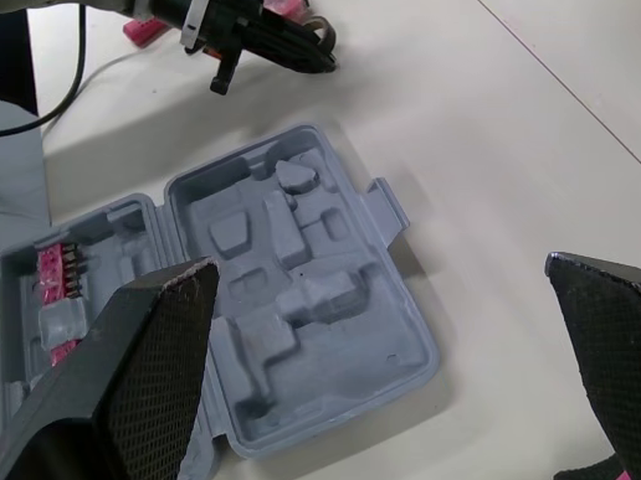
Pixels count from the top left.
> How far away from the viewer does the spot at pixel 178,103 sit?
About 42.1 cm.
> What's the length of the vector from the case near 304,294 to the spot at pixel 373,438?
approx 9.0 cm
> I want to know how far the spot at pixel 429,302 is from the spot at pixel 177,195.
Somewhere around 19.2 cm.
> How far from the camera would you say the case near 304,294 is?
Its depth is about 29.4 cm.
> The spot at pixel 439,99 is how far from the camera?
Around 37.2 cm.
